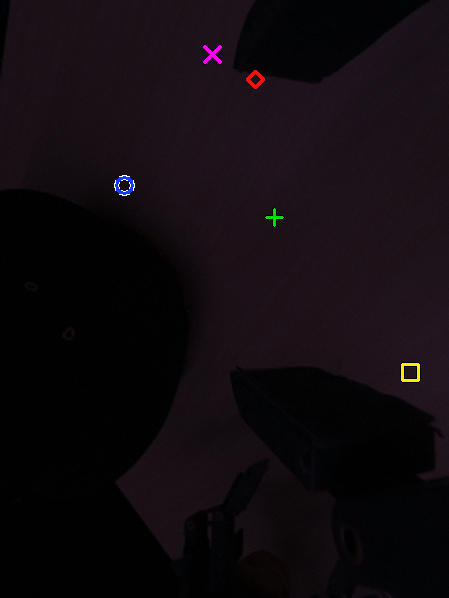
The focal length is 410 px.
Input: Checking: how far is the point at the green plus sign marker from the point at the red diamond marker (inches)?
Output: 3.6 inches
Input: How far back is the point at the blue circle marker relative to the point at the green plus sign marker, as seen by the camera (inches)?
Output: 3.0 inches
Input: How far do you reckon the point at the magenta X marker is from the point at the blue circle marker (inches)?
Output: 5.6 inches
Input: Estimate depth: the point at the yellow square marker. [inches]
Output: 10.6 inches
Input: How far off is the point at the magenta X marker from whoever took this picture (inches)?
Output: 10.3 inches
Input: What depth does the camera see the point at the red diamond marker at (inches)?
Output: 9.9 inches
